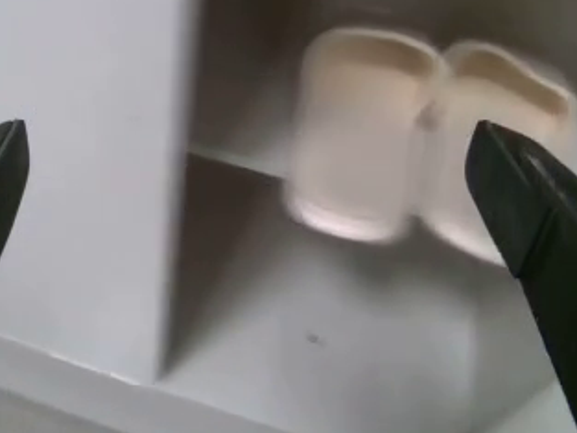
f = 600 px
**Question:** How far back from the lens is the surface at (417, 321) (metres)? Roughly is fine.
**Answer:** 0.59 m

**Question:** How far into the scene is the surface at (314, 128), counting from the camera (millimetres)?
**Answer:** 394 mm

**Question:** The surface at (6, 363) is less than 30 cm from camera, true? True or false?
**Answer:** false

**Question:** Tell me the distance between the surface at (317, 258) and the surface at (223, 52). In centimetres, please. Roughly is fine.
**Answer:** 25 cm

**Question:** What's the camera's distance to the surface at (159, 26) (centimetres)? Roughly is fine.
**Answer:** 24 cm

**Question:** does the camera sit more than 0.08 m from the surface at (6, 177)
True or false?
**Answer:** true

